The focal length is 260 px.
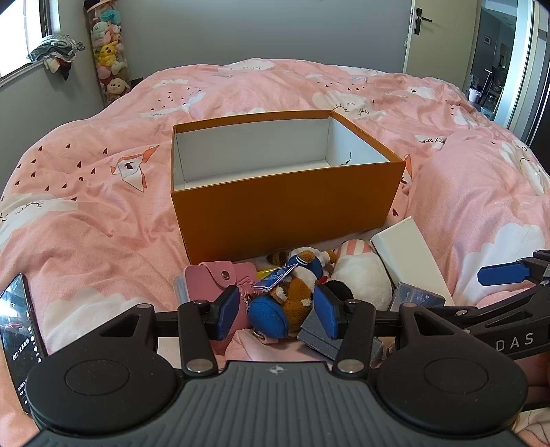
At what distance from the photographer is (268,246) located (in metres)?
0.315

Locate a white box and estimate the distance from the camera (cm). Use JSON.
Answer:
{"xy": [409, 258], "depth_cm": 26.8}

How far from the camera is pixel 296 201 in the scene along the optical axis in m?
0.284

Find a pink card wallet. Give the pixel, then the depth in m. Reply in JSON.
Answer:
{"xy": [220, 278], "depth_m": 0.239}

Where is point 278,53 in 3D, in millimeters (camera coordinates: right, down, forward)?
(16, -1007, 1221)

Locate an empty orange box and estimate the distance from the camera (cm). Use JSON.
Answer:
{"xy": [285, 203], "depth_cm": 28.1}

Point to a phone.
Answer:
(19, 330)

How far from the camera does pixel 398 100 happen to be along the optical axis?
25.91 inches

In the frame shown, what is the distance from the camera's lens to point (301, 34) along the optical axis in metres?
1.148

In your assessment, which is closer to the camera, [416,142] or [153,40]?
[416,142]

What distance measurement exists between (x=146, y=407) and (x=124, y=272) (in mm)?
235

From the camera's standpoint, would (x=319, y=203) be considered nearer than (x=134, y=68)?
Yes

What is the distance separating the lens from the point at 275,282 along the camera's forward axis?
21.5cm

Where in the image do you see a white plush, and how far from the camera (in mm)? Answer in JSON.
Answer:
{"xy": [361, 278], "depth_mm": 242}

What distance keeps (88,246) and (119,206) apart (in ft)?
0.404

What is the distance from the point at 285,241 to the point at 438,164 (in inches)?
11.69

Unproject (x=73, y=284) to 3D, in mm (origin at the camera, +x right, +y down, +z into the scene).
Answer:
(-188, 52, 177)

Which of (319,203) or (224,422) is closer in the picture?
(224,422)

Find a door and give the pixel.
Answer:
(440, 34)

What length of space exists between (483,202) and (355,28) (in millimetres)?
1457

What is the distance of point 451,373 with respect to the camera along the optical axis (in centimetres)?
4.8

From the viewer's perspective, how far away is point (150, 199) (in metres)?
0.358

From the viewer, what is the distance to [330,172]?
0.269 m
